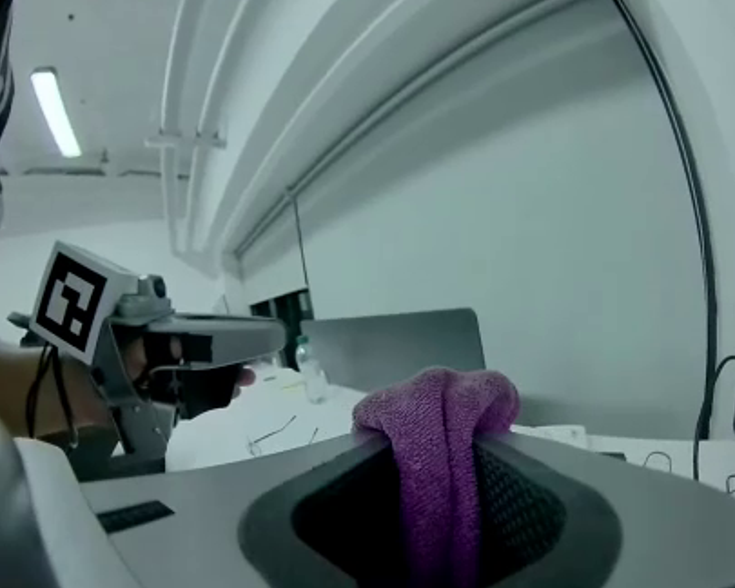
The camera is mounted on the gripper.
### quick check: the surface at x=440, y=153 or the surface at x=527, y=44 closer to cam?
the surface at x=527, y=44

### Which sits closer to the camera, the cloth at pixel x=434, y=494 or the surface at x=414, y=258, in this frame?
the cloth at pixel x=434, y=494

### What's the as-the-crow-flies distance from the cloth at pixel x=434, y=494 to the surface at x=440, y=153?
about 916 millimeters

